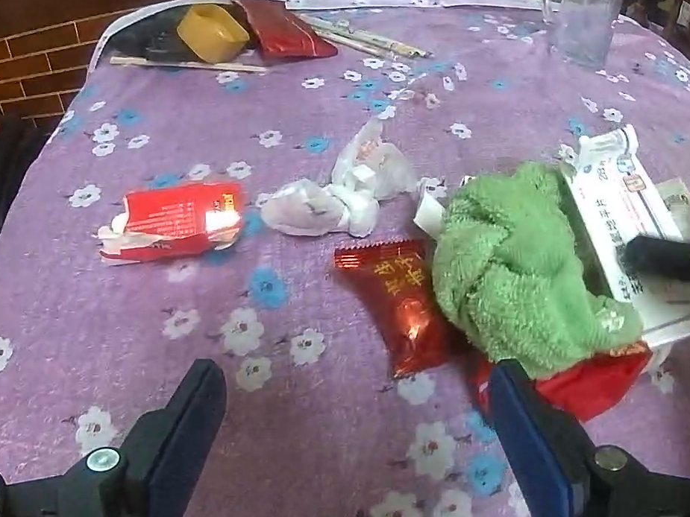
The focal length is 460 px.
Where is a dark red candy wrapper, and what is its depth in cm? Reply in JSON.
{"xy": [406, 304], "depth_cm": 21.4}
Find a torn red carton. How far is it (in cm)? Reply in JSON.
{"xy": [179, 220], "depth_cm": 26.2}
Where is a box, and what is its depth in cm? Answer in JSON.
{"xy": [615, 214], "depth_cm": 20.7}
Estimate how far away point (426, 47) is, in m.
0.507
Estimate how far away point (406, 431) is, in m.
0.199
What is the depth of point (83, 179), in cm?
30.7
